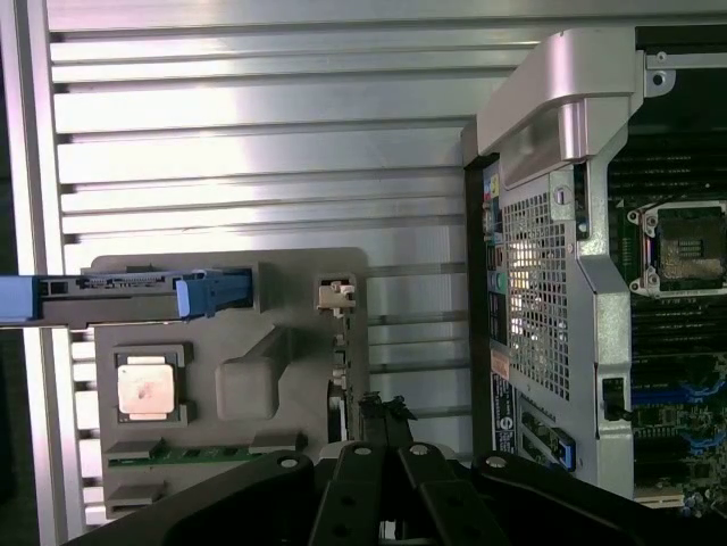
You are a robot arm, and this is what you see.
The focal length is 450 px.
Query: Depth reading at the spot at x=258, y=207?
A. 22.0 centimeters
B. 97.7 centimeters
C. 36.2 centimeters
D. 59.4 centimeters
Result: C.
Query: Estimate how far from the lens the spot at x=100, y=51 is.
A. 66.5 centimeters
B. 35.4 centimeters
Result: B.
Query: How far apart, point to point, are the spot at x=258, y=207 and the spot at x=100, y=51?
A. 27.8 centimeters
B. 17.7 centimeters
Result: B.
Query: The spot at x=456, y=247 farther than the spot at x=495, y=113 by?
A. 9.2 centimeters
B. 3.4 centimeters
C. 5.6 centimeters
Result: A.
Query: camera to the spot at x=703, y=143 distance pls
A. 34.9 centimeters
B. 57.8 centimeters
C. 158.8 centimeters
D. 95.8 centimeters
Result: A.
